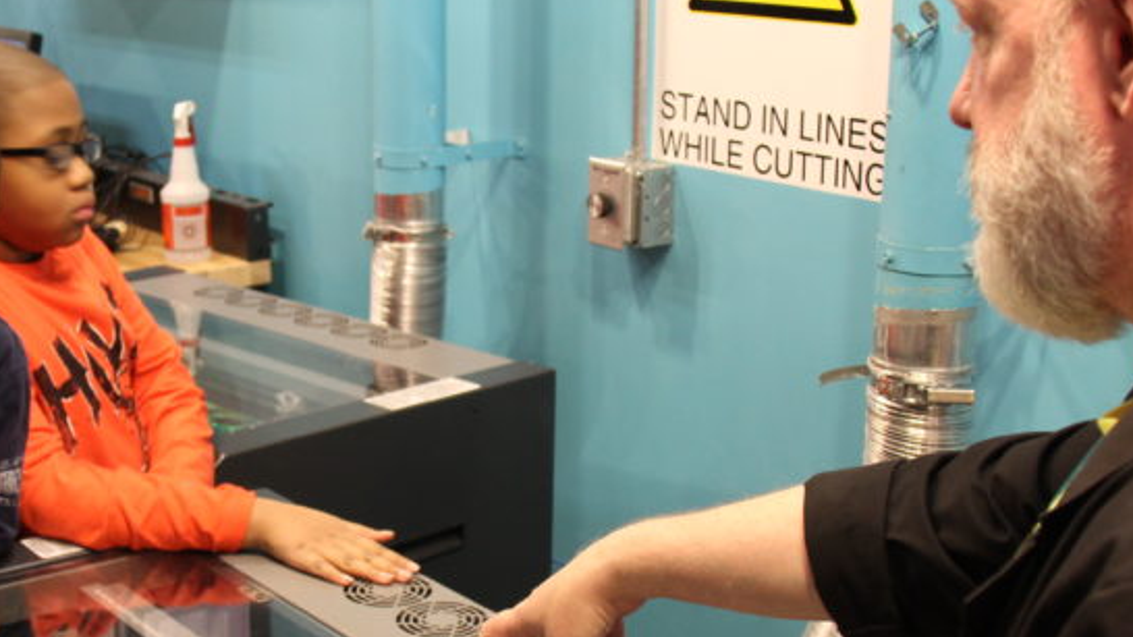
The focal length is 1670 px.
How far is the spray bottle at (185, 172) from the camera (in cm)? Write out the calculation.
Endpoints: (183, 100), (186, 264)
Physical size ~ 30.6 cm
Size in the image = sqrt((186 - 183)**2 + (264 - 100)**2) = 164 px
Depth = focal length * physical size / size in the image = 1670 * 30.6 / 164 = 311.6 cm
